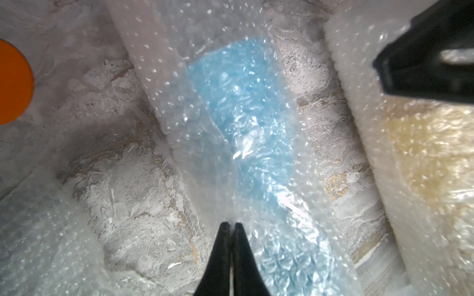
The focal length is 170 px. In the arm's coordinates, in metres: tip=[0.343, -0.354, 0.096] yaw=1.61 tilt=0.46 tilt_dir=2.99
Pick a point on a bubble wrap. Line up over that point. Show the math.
Bubble wrap: pixel (417, 135)
Where the gripper would land: (226, 190)
Offset right in the picture ≈ 0.135 m
Offset up in the picture ≈ 0.054 m
Picture right, in the arm's axes = (cos(yaw), sin(yaw)) = (cos(1.61), sin(1.61)) = (-0.039, 0.999)
Picture up, in the arm's axes = (-sin(yaw), cos(yaw)) = (-0.999, -0.039)
Move = offset right · picture right + offset up · picture up = 0.135 · (-0.039, 0.999) + 0.054 · (-0.999, -0.039) = (-0.059, 0.133) m
Goal = tip + move = (0.343, -0.354) + (-0.059, 0.133) = (0.284, -0.221) m
Distance to move = √((-0.059)² + 0.133²) = 0.145 m
Already lined up (within 0.02 m)? 0.145 ≥ 0.02, so no
